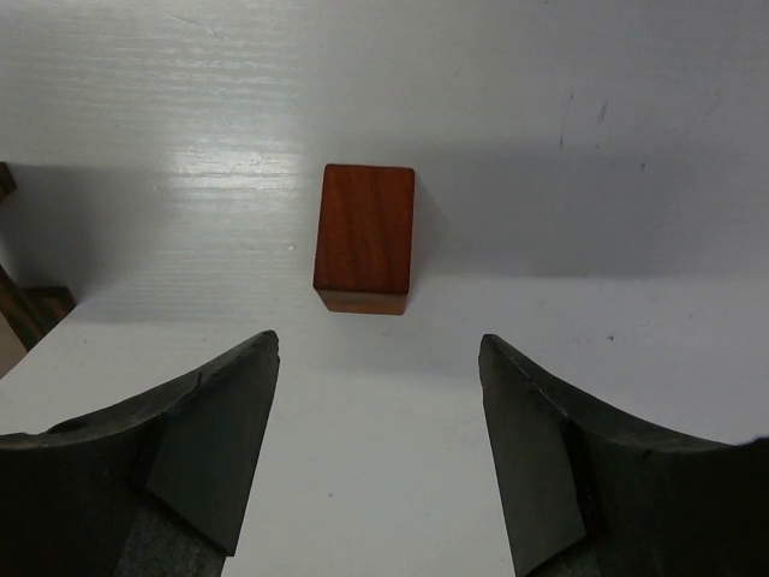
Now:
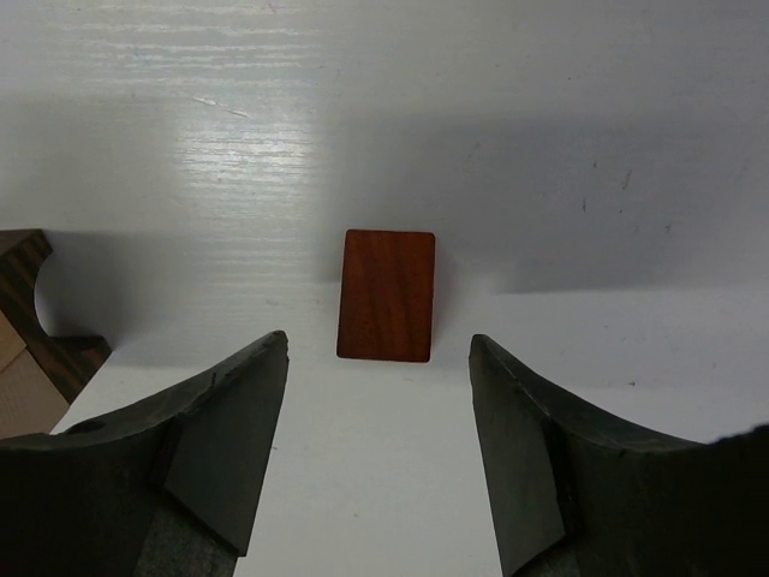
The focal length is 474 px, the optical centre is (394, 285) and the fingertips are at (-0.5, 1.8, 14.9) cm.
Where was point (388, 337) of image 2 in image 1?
[366, 269]
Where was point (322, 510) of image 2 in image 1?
[298, 488]
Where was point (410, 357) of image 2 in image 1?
[389, 289]
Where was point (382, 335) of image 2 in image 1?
[360, 267]
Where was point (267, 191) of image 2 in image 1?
[246, 123]
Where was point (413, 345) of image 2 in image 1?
[392, 277]
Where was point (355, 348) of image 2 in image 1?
[332, 278]
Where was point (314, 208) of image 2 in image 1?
[293, 141]
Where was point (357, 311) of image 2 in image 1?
[334, 243]
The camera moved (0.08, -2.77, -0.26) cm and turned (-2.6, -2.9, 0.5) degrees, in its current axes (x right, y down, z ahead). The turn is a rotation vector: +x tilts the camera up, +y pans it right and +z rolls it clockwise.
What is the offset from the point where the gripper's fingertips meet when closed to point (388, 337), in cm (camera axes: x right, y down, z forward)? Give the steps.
Match in image 1: (366, 269)
Lens distortion: small
With the camera's turn undone = (366, 269) rotated by (2.6, 2.9, -0.5) degrees = (390, 248)
Disparity in y = 248 - 337 = -89 px
Pixels from centre = 248 - 285 = -37 px
Depth = (focal length * move down - pixels from centre * move ahead) / disparity = (474 * (-2.77) - (-37) * (-0.26)) / (-89) = (-1312.98 - 9.62) / (-89) = -1322.6 / (-89) = 14.9 cm
Right of the camera = (x - centre x) * depth / focal length = (388 - 394) * 14.9 / 474 = -0.2 cm
Down from the camera = (y - centre y) * depth / focal length = (337 - 285) * 14.9 / 474 = 1.6 cm
Offset = (right, down, depth) - fingertips = (-0.2, 1.6, 14.9) - (-0.5, 1.8, 14.9) = (0.3, -0.2, 0.0) cm
Is that point where the fingertips would close? yes
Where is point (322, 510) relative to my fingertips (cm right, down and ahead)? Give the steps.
Match in image 1: (298, 488)
Lens distortion: small
With the camera's turn undone = (298, 488) rotated by (2.6, 2.9, -0.5) degrees = (326, 462)
Disparity in y = 462 - 510 = -48 px
Pixels from centre = 462 - 285 = 177 px
Depth = (focal length * move down - pixels from centre * move ahead) / disparity = (474 * (-2.77) - 177 * (-0.26)) / (-48) = (-1312.98 - (-46.02)) / (-48) = -1266.96 / (-48) = 26.4 cm
Right of the camera = (x - centre x) * depth / focal length = (322 - 394) * 26.4 / 474 = -4.0 cm
Down from the camera = (y - centre y) * depth / focal length = (510 - 285) * 26.4 / 474 = 12.5 cm
Offset = (right, down, depth) - fingertips = (-4.0, 12.5, 26.4) - (-0.5, 1.8, 14.9) = (-3.5, 10.7, 11.5) cm
Is that point where the fingertips would close? no
